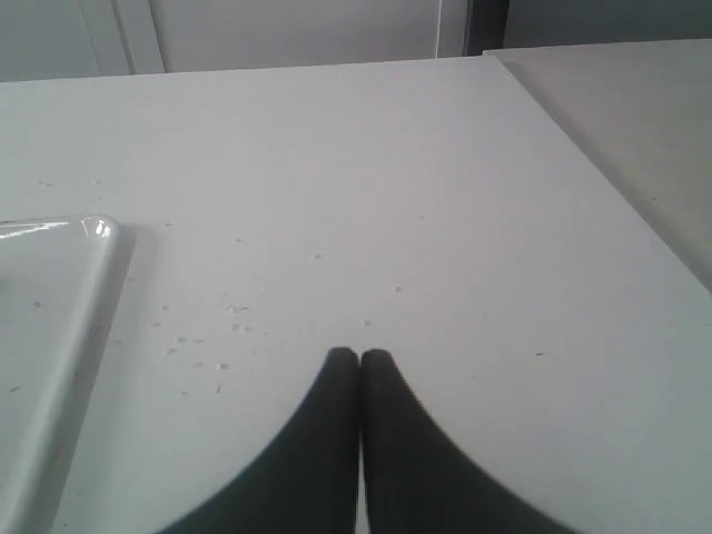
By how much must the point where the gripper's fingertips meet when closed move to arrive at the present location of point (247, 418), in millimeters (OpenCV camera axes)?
(-58, 64, 178)

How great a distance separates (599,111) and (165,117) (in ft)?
1.581

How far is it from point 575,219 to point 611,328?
0.403ft

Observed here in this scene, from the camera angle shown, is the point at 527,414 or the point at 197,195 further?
the point at 197,195

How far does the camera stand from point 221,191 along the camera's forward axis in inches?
19.30

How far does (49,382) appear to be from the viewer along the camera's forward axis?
31.9cm

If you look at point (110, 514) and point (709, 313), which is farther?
point (709, 313)

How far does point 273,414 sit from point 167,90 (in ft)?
1.637

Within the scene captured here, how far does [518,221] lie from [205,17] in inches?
28.40

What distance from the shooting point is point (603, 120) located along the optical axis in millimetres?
597

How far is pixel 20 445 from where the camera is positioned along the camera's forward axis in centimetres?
28.5

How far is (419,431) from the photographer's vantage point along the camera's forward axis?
8.0 cm

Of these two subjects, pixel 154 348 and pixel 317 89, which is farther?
pixel 317 89

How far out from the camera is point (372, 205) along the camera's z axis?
1.545 ft

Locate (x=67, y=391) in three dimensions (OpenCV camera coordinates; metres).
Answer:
(-0.163, 0.085, 0.315)

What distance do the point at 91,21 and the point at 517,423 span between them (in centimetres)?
100.0

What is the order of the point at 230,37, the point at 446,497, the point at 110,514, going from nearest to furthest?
the point at 446,497 → the point at 110,514 → the point at 230,37

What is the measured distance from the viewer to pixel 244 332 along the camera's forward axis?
1.161ft

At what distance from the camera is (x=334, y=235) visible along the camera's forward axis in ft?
1.432

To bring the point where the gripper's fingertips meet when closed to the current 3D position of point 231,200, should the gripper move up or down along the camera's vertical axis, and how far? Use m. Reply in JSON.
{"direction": "up", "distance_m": 0.067}

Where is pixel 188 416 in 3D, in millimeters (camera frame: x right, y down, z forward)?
(-91, 96, 300)

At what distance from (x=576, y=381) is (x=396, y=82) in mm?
471

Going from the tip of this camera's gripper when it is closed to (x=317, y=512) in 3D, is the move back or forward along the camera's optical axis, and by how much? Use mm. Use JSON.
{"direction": "back", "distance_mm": 61}

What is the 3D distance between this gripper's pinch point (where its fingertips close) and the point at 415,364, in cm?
21.4

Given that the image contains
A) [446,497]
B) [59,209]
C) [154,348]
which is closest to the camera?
[446,497]

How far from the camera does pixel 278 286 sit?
0.389 meters

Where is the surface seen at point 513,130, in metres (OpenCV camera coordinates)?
(0.166, -0.116, 0.578)
